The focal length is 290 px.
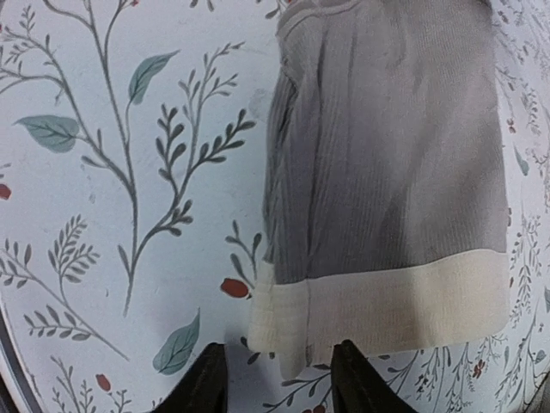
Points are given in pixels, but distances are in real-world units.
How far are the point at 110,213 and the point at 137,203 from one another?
0.038ft

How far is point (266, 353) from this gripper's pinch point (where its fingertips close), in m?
0.017

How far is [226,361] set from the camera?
0.314 ft

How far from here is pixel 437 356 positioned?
0.132 m

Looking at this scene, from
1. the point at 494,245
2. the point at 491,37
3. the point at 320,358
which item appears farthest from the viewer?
the point at 491,37

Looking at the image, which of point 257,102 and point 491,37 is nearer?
point 257,102

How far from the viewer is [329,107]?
0.117 m

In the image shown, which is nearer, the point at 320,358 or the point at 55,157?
the point at 55,157

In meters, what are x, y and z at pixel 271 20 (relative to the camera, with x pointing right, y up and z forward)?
(-0.002, 0.084, 0.116)

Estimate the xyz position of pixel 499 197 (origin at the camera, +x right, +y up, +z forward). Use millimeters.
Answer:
(134, 4, 140)

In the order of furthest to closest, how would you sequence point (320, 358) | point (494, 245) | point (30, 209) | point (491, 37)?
point (491, 37)
point (494, 245)
point (320, 358)
point (30, 209)

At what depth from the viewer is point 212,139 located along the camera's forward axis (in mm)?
107

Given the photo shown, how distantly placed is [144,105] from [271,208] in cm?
6.4

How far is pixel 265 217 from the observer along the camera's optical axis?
4.36 inches

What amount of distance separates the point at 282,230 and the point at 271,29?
0.088m

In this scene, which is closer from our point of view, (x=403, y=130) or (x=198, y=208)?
(x=198, y=208)

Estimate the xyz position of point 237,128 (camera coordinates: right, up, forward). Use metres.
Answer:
(-0.015, 0.029, 0.109)

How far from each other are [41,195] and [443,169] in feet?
0.597

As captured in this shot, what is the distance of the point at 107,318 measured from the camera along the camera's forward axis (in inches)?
3.65

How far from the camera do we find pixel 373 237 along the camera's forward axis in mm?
121

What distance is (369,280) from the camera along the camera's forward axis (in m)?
0.120

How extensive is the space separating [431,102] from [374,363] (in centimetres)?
13.5

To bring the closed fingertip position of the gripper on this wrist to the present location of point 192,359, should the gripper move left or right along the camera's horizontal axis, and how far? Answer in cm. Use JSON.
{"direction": "left", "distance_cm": 3.4}

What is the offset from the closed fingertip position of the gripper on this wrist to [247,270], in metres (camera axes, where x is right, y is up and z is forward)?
(-0.012, 0.027, 0.015)

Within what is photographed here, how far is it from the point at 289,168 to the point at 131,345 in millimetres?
93

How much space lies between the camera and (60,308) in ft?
0.287

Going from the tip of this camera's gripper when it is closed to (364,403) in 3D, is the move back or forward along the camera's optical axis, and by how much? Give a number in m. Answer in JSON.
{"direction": "back", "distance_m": 0.033}
